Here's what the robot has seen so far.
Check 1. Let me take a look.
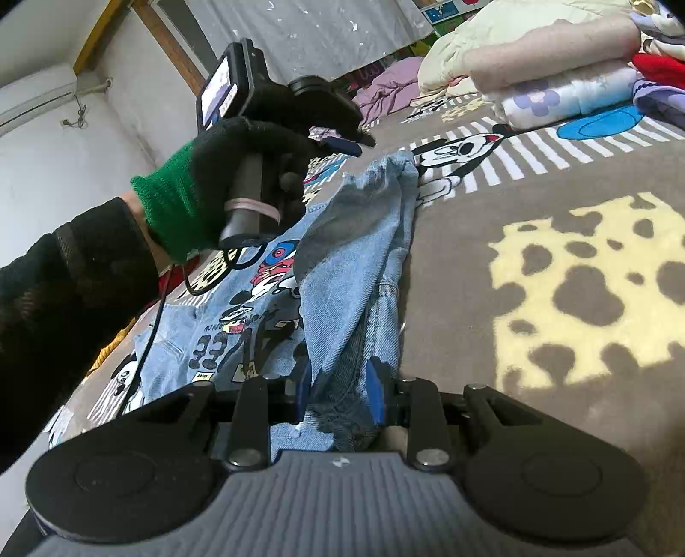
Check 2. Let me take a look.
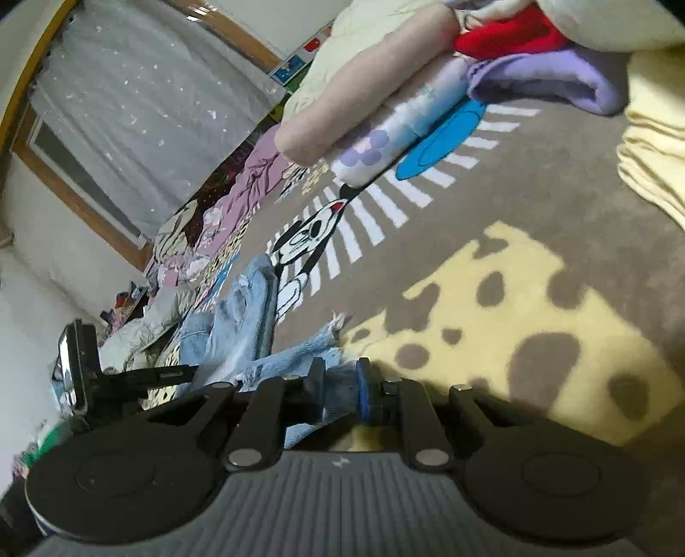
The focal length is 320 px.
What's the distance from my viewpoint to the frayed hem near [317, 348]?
0.191 m or so.
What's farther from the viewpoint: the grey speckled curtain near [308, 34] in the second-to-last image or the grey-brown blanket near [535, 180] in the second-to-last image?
It would be the grey speckled curtain.
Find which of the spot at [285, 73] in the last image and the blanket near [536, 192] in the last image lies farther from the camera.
The spot at [285, 73] in the last image is the more distant one.
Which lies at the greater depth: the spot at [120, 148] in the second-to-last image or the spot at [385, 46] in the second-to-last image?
The spot at [120, 148] in the second-to-last image is further.
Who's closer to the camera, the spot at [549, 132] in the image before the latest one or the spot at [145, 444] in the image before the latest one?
The spot at [145, 444] in the image before the latest one.
